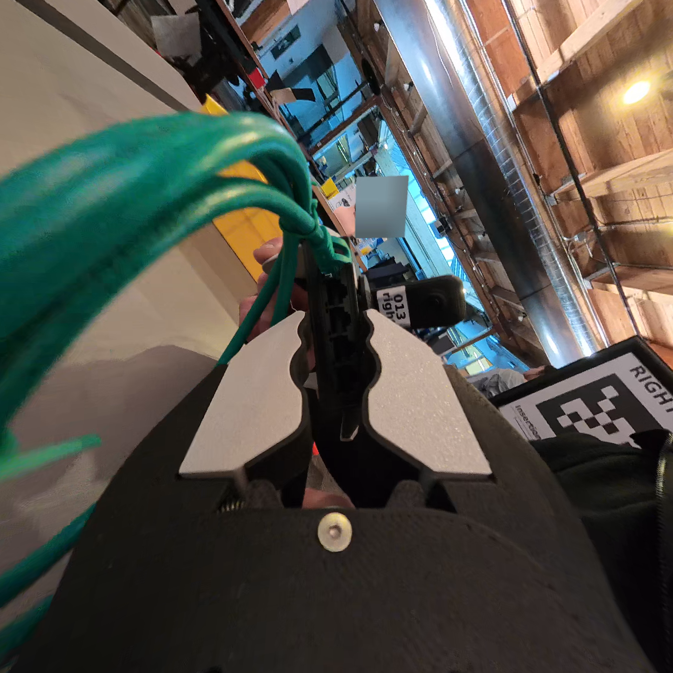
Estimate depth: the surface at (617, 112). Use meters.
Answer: Somewhere near 2.668 m.
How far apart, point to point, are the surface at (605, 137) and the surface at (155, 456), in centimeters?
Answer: Around 449.6 cm.
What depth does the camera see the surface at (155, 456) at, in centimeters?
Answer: About 6.5 cm.
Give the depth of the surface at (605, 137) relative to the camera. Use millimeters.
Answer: It's 2902 mm away.
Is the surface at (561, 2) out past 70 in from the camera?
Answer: yes
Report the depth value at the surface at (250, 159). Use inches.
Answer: The surface at (250, 159) sits about 2.8 in away.
